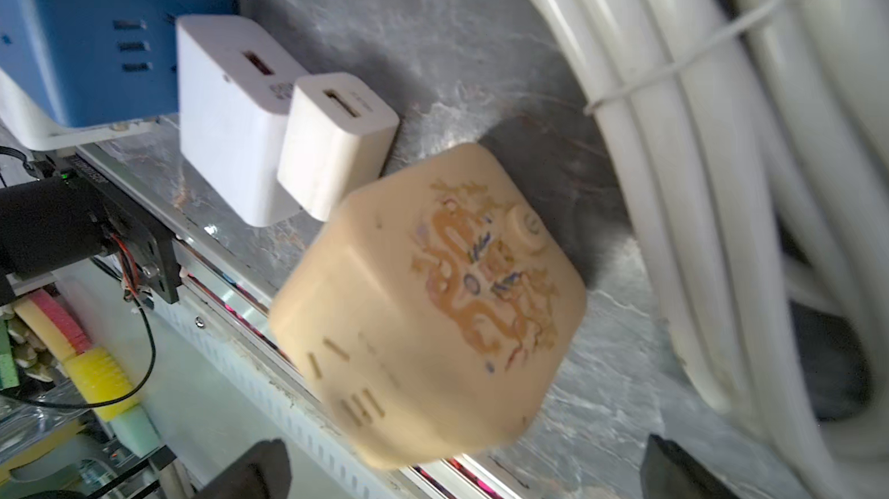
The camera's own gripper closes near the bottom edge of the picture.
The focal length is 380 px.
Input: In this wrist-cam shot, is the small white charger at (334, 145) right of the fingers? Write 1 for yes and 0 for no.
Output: 0
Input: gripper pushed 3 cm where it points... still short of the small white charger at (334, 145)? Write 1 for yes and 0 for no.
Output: 1
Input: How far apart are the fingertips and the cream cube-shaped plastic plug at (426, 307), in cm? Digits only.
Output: 4.8
